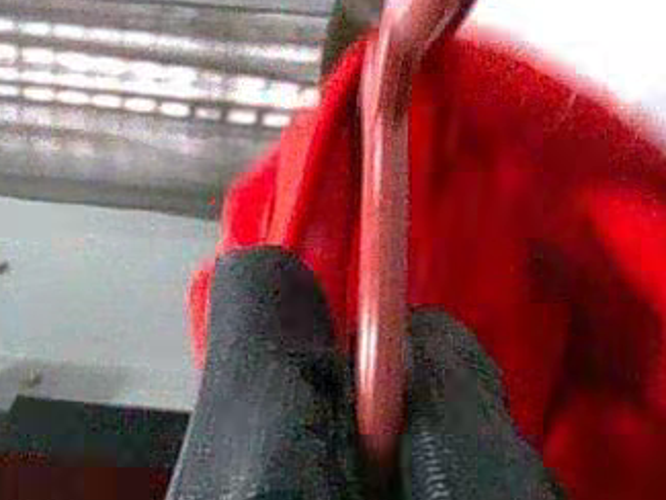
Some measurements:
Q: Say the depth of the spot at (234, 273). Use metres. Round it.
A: The camera is 0.08 metres from the spot at (234, 273).
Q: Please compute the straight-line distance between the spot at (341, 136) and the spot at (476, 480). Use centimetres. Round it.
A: My estimate is 6 centimetres.
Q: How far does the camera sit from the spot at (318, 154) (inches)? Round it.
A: Roughly 4 inches from the viewpoint.
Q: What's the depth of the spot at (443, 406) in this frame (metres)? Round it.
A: Somewhere near 0.07 metres.
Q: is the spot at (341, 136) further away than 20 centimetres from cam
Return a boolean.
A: False
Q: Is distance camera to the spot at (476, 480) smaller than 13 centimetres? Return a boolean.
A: True
